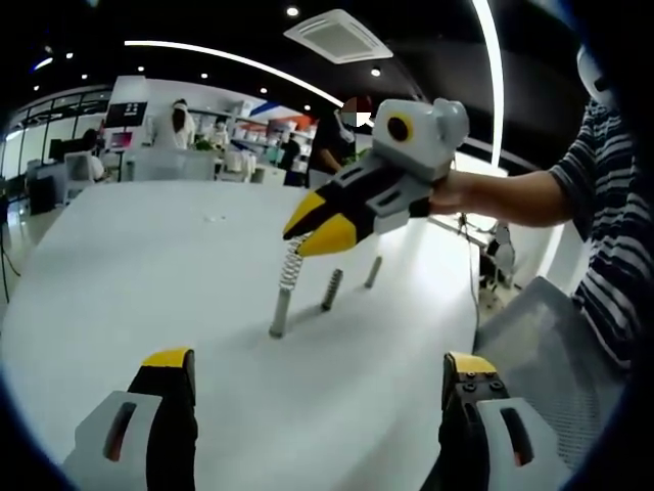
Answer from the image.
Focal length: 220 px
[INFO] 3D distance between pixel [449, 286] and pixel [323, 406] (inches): 18.3
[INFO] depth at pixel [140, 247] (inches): 10.9
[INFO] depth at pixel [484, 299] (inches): 97.6
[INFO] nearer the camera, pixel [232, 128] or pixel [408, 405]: pixel [408, 405]
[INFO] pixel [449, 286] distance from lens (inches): 19.0
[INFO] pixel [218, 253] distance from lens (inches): 13.5
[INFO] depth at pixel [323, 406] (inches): 6.0
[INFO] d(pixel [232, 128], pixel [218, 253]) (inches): 196.1
